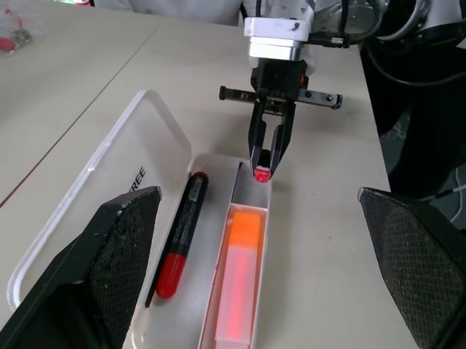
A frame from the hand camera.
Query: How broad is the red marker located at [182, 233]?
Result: roughly 1.9 cm
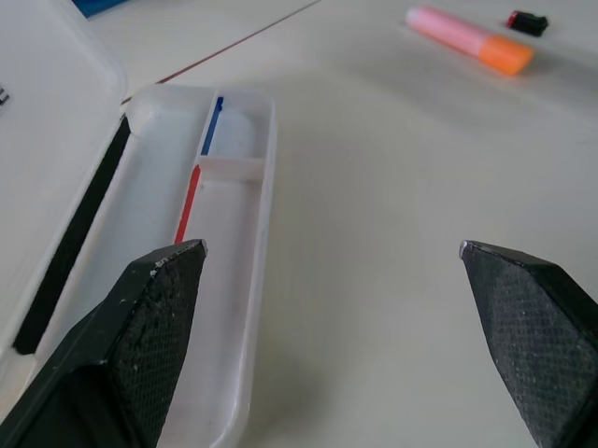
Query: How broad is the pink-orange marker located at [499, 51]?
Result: roughly 2.4 cm
